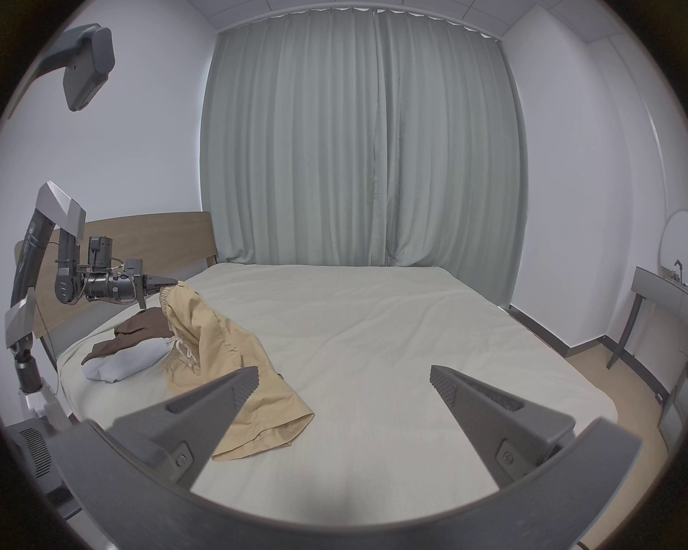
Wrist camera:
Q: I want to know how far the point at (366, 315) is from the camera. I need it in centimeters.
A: approx. 72.0 centimeters
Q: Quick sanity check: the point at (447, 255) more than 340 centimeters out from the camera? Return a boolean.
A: false
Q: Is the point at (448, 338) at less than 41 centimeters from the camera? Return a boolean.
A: false
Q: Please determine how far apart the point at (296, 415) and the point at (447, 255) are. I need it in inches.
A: approx. 59.6 inches
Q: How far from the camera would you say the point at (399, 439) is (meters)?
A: approx. 0.265 meters
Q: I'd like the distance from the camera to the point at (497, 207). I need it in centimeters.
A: approx. 119.9 centimeters
